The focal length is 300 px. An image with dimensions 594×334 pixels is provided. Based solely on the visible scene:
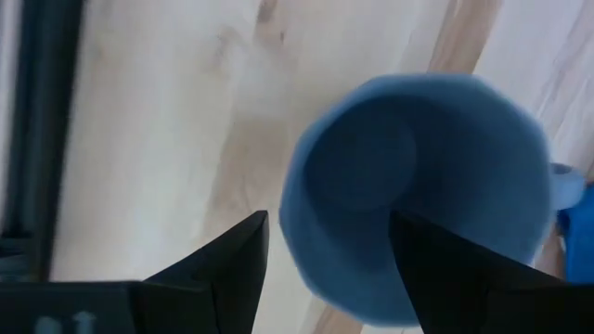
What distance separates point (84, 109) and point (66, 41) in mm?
40

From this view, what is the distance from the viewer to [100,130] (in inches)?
7.49

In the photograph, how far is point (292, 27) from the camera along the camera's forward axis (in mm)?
176

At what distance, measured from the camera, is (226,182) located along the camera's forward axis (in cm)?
19.7

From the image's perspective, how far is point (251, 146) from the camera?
0.629ft

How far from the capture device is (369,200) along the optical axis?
19.3cm

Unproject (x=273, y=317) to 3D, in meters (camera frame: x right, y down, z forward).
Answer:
(-0.020, 0.109, 0.221)

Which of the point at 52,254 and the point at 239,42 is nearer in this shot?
the point at 239,42

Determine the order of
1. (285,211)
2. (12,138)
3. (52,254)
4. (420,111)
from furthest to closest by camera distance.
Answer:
(52,254), (12,138), (420,111), (285,211)

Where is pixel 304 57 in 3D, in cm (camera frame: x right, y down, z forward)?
(0.3, -6.7, 17.9)

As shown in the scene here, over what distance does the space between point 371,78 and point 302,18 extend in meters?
0.054

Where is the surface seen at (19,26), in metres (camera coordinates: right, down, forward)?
(-0.152, -0.078, 0.161)

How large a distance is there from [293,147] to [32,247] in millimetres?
179

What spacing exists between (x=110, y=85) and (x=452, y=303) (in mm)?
208

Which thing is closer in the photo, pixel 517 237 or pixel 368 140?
pixel 517 237

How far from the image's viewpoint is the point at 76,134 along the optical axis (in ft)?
0.626

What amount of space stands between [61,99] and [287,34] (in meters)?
0.142

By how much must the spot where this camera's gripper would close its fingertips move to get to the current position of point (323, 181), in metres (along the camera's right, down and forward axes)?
(0.005, -0.012, 0.081)

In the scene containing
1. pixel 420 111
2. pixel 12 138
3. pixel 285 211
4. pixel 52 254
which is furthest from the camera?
pixel 52 254

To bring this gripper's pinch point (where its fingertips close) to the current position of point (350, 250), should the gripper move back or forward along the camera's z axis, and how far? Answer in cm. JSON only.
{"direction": "forward", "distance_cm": 3.0}

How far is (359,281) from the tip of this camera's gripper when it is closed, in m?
0.029

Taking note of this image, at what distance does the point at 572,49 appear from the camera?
177 mm

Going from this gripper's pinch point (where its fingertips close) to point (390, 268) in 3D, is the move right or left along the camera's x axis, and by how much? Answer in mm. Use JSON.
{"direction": "right", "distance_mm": 28}

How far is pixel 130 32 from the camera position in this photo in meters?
0.177

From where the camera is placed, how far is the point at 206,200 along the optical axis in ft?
0.657

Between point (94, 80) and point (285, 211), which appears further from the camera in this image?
point (94, 80)

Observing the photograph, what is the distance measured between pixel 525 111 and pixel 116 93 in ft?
0.836
